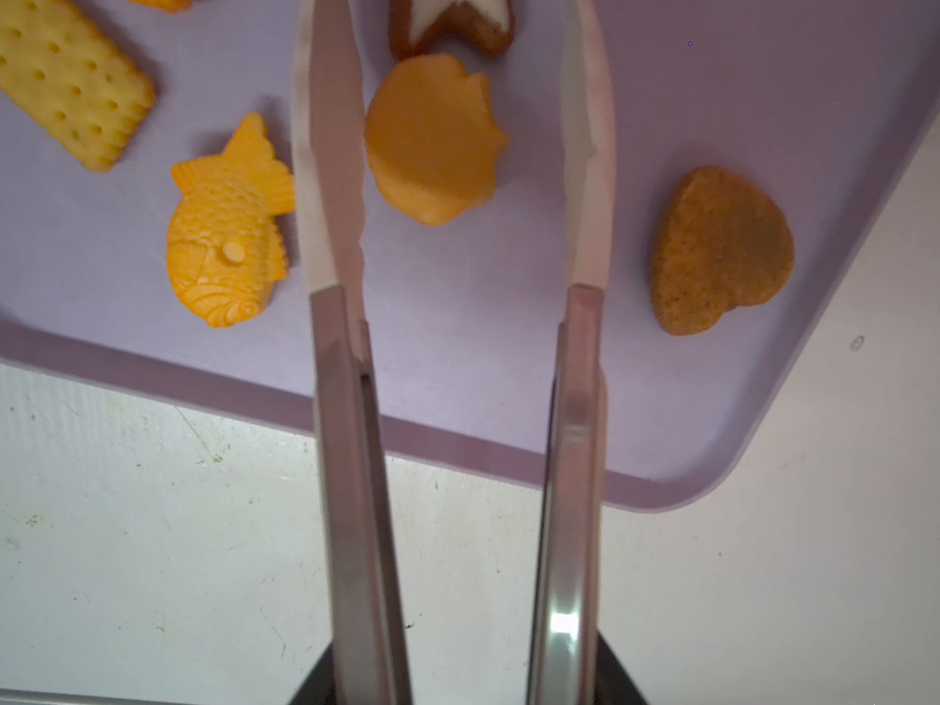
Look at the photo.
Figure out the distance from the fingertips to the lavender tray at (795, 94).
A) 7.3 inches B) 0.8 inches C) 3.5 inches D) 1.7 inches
A) 7.3 inches
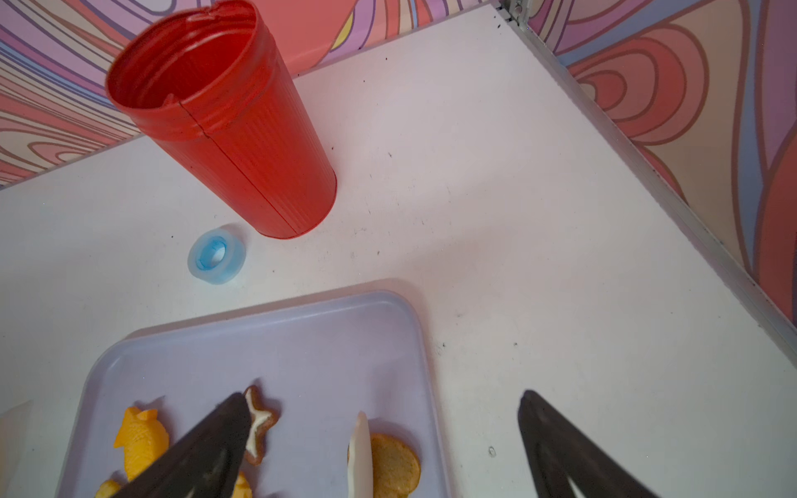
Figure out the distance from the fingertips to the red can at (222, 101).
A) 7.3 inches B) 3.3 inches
A) 7.3 inches
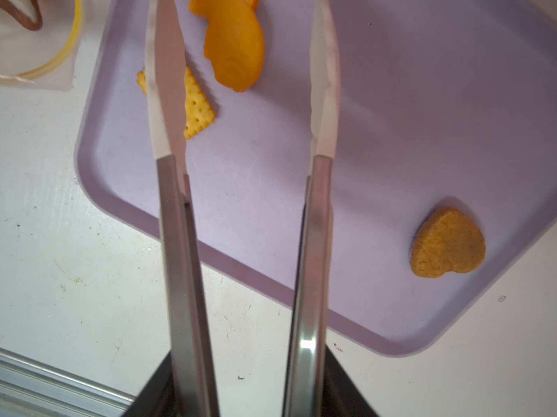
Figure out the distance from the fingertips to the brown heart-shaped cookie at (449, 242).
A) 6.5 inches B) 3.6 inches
A) 6.5 inches
